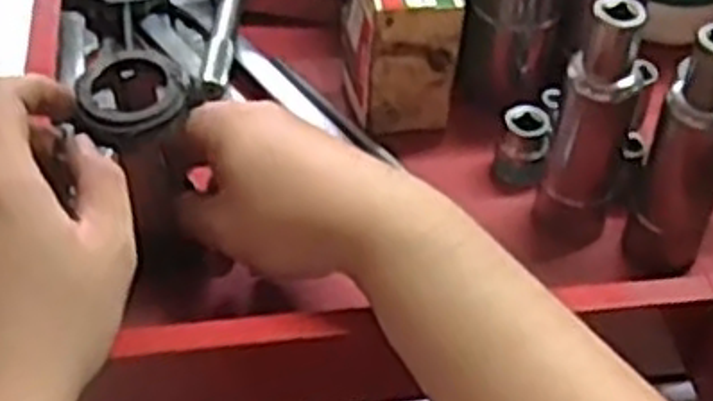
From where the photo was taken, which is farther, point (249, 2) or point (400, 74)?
point (249, 2)

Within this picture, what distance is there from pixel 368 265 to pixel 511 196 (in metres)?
0.177

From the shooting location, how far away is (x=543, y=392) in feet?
1.320

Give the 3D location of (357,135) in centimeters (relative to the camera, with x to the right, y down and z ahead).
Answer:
(0.1, -3.8, 63.3)

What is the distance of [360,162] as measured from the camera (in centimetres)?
47.1

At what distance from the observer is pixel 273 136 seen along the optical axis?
1.571 ft

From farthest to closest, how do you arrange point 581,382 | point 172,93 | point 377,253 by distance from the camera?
point 172,93 → point 377,253 → point 581,382

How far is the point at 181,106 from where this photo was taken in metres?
0.496

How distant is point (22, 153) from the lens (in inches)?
16.68

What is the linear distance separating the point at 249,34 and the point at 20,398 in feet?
1.122

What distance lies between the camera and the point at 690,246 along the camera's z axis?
1.869 feet

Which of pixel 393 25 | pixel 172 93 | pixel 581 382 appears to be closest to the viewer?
pixel 581 382

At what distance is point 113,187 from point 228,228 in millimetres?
52

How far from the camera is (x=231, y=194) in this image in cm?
47.7

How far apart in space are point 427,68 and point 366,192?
0.168 m

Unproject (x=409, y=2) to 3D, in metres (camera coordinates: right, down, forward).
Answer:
(0.028, -0.106, 0.581)

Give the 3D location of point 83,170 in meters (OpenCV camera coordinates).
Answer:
(-0.114, -0.012, 0.459)

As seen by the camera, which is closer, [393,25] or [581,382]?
[581,382]

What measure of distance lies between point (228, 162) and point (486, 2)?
0.212 meters

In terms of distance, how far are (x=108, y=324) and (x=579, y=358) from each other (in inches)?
7.19

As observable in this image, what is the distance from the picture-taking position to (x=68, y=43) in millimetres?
679

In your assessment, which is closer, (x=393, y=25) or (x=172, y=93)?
(x=172, y=93)

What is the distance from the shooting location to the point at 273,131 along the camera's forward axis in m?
0.481
